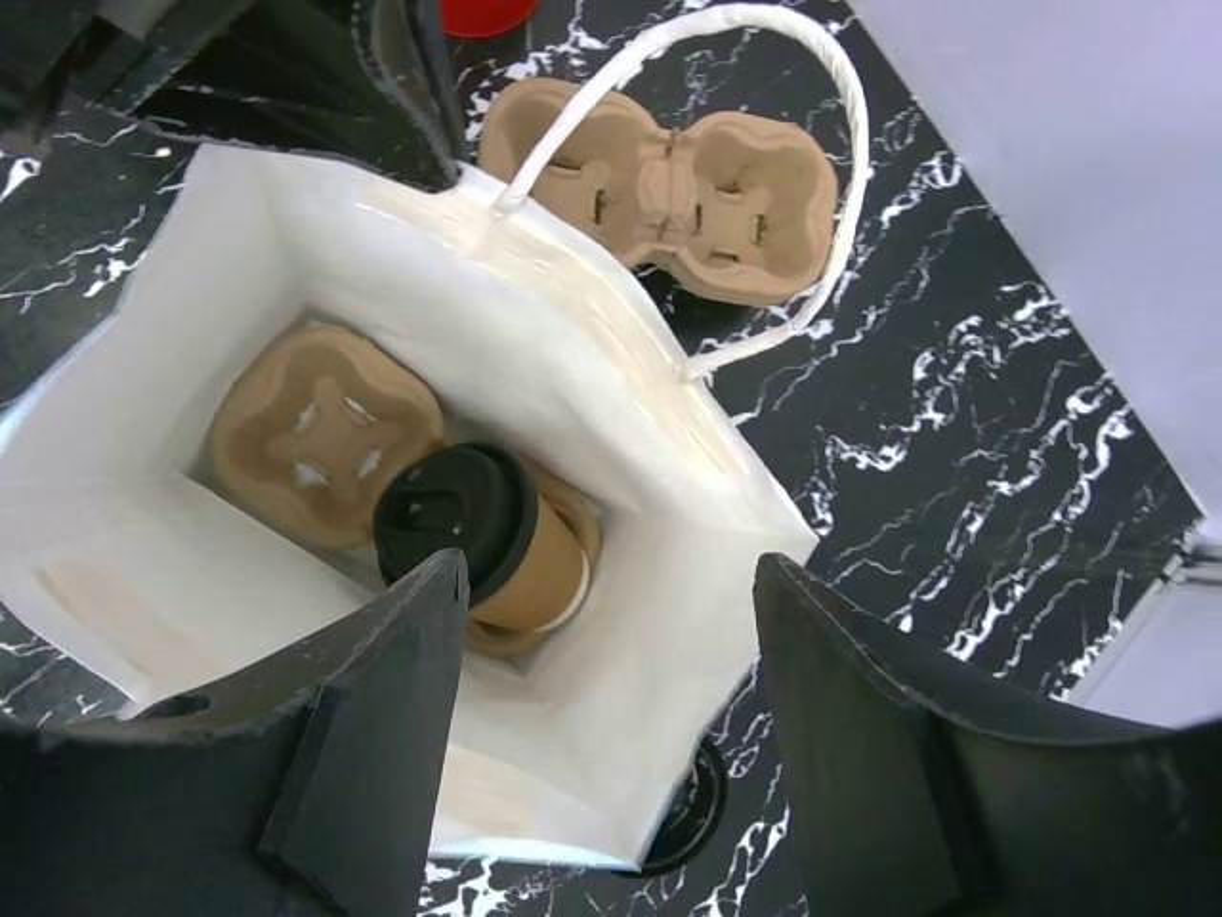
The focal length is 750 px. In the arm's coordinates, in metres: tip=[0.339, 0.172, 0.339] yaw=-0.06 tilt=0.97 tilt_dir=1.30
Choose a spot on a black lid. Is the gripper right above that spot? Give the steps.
Black lid: pixel (464, 497)
Spot straight below the gripper: (483, 539)
Error right in the image ≈ -0.007 m
Error up in the image ≈ 0.020 m
Image right, in the arm's axes = (cos(yaw), sin(yaw)) = (cos(-0.06), sin(-0.06)) = (0.998, -0.060)
Image up, in the arm's axes = (-sin(yaw), cos(yaw)) = (0.060, 0.998)
Move = error right * image right + error up * image up = -0.007 * (0.998, -0.060) + 0.020 * (0.060, 0.998) = (-0.006, 0.020) m
New position = tip + move = (0.339, 0.172) + (-0.006, 0.020) = (0.333, 0.192) m
Distance to move = sqrt((-0.006)^2 + 0.020^2) = 0.021 m
Lined up (within 0.02 m)? 0.021 >= 0.02, so no
